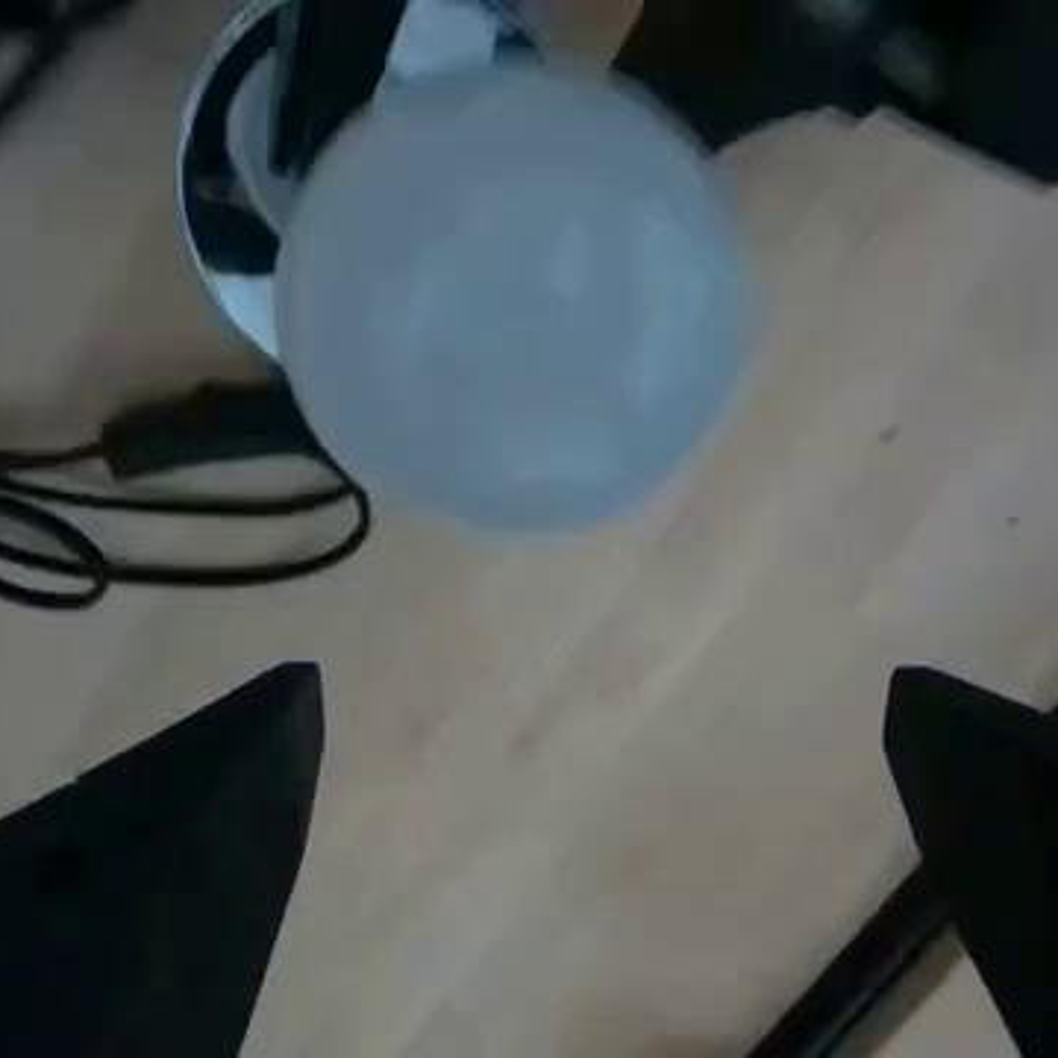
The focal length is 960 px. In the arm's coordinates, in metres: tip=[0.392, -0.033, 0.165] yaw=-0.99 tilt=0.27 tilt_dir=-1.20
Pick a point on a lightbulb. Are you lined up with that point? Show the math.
Lightbulb: at (512, 292)
Where the gripper would land: (378, 354)
Error right in the picture ≈ -0.003 m
Error up in the picture ≈ 0.041 m
Picture right, in the arm's axes = (cos(yaw), sin(yaw)) = (cos(-0.99), sin(-0.99)) = (0.549, -0.836)
Picture up, in the arm's axes = (-sin(yaw), cos(yaw)) = (0.836, 0.549)
Move = error right * picture right + error up * picture up = -0.003 * (0.549, -0.836) + 0.041 * (0.836, 0.549) = (0.033, 0.025) m
Goal = tip + move = (0.392, -0.033) + (0.033, 0.025) = (0.425, -0.008) m
Length of the move = sqrt(0.033^2 + 0.025^2) = 0.041 m
Lined up (within 0.02 m)? 0.041 >= 0.02, so no
